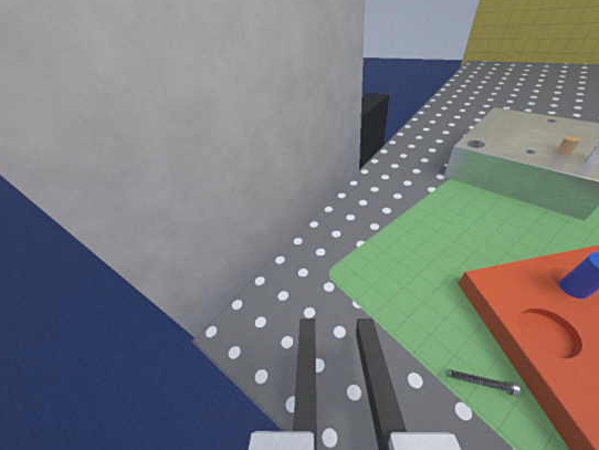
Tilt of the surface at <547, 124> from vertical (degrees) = 87
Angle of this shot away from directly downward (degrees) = 47
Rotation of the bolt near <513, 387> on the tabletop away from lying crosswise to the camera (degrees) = 17
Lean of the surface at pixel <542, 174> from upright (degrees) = 1
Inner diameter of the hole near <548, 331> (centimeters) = 3.2
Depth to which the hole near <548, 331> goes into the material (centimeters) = 0.7
